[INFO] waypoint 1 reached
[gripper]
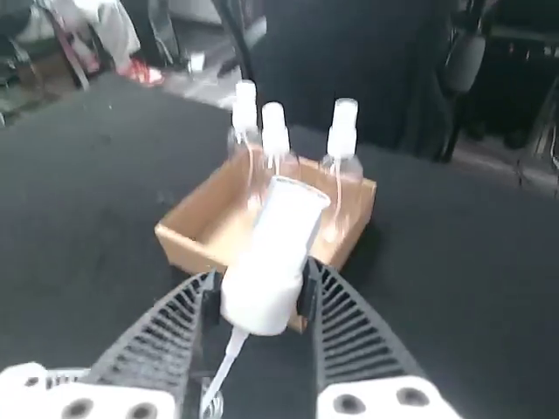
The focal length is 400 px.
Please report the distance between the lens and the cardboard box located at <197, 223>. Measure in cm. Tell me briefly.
Its depth is about 39.6 cm.

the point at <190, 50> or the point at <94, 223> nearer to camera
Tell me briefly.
The point at <94, 223> is nearer the lens.

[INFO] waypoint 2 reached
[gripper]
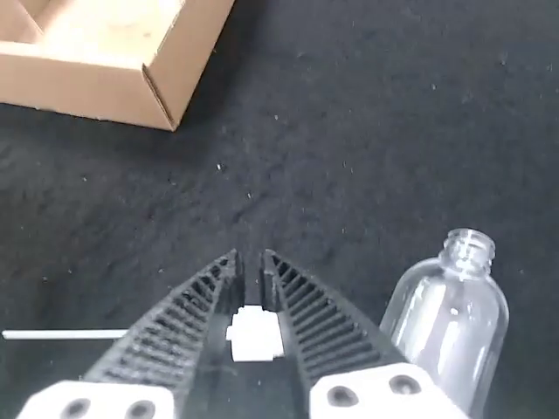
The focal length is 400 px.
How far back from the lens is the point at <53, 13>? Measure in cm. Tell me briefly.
It's about 30.3 cm away.

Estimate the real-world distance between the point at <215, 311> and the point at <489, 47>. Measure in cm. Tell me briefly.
About 23.2 cm, straight-line.

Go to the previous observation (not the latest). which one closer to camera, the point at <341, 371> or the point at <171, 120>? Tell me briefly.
The point at <341, 371>, it seems.

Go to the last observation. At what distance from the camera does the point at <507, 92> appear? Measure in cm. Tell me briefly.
Roughly 22.3 cm.

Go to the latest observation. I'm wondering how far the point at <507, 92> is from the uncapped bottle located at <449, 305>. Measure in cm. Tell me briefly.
Roughly 14.3 cm in a straight line.

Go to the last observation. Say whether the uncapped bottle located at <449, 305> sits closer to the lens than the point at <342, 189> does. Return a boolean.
true

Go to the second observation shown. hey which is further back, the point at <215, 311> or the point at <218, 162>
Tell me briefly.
That's the point at <218, 162>.

